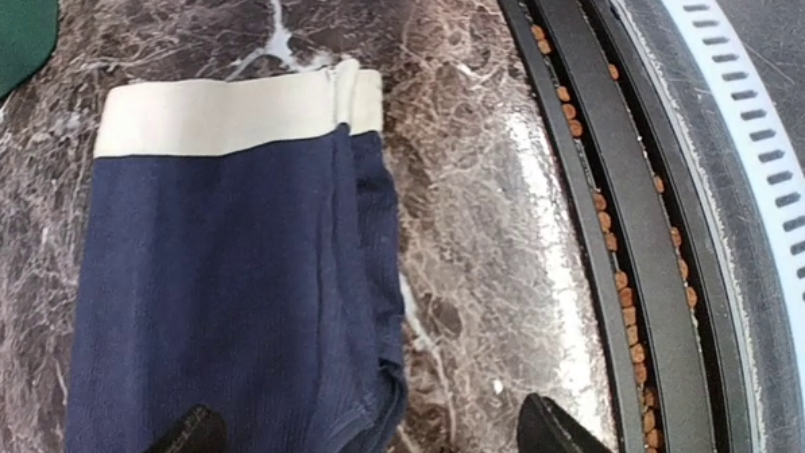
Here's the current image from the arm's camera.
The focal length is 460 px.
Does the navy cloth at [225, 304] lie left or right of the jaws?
Hmm, left.
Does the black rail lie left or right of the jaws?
Hmm, right.
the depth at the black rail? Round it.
Looks like 0.16 m.
